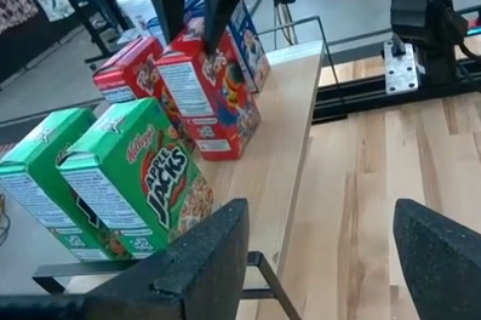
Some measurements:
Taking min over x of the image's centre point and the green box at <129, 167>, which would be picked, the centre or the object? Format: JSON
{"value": "the object"}

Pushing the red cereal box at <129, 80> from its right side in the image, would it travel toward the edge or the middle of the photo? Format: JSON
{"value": "the edge"}

